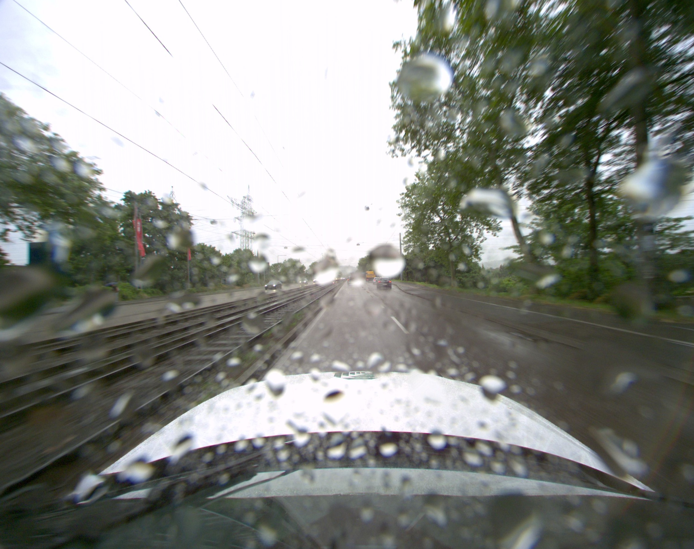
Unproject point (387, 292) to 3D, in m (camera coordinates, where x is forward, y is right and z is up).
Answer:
(30.40, 4.17, -2.29)

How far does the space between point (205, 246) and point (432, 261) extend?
41916mm

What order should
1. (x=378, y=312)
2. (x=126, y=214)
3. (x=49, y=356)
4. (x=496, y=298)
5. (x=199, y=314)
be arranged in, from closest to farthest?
(x=49, y=356), (x=378, y=312), (x=199, y=314), (x=496, y=298), (x=126, y=214)

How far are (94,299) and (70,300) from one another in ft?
4.58

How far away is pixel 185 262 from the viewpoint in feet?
129

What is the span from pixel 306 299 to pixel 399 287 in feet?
58.3

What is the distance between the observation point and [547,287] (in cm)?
1955

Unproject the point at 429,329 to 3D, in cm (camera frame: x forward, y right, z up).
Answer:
(770, 229, -165)

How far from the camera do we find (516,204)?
1248 centimetres

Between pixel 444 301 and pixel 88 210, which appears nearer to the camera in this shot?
pixel 444 301

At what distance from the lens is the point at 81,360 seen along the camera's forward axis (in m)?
6.08

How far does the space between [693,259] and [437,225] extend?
13317 millimetres

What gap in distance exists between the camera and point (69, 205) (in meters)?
16.4

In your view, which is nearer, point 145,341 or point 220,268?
point 145,341

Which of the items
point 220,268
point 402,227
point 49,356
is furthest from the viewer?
point 220,268

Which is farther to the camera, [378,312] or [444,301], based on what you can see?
[444,301]

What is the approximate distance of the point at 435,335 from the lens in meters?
6.84

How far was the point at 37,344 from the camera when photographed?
746 cm

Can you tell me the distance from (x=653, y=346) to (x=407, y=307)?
8.92 meters

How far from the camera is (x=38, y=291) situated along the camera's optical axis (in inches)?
756

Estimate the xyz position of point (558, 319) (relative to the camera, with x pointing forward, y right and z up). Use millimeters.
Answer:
(7888, 6270, -1387)

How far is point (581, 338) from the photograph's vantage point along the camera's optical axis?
18.7 ft

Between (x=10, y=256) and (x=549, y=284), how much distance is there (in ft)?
123
